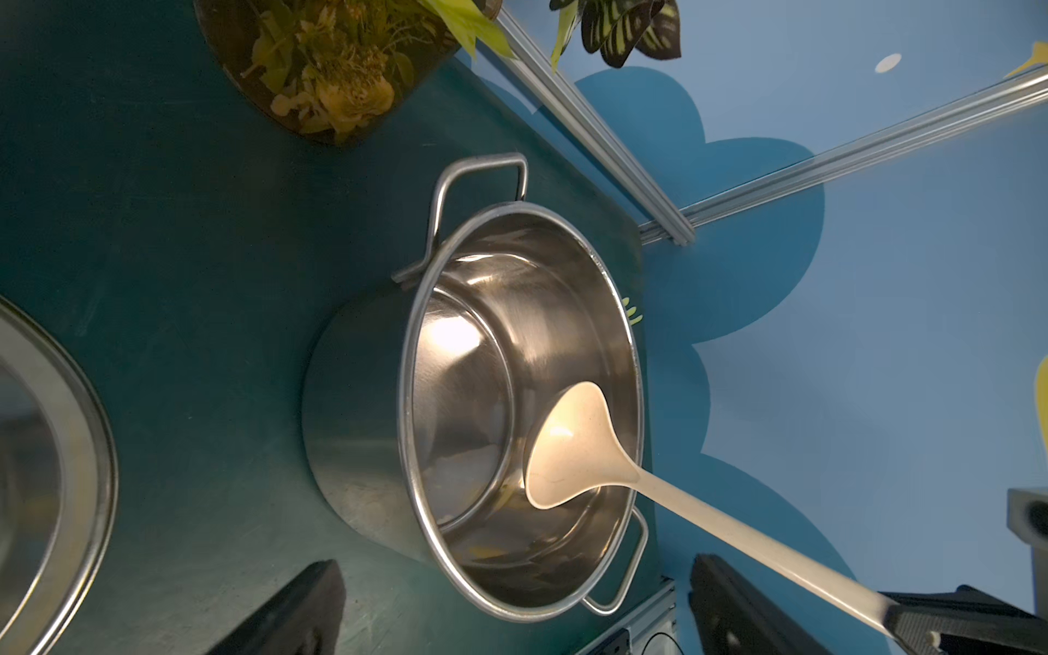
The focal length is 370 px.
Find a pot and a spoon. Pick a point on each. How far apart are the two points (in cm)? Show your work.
Pot: at (445, 360), depth: about 38.9 cm
Spoon: at (580, 460), depth: about 27.2 cm
Difference in the image plane: about 13.9 cm
Depth difference = 38.9 - 27.2 = 11.7 cm
Total distance = sqrt(difference in the image plane^2 + depth difference^2) = sqrt(13.9^2 + 11.7^2) = 18.2 cm
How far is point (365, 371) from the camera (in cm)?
20.1
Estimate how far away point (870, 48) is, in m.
0.48
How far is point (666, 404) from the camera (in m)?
0.77
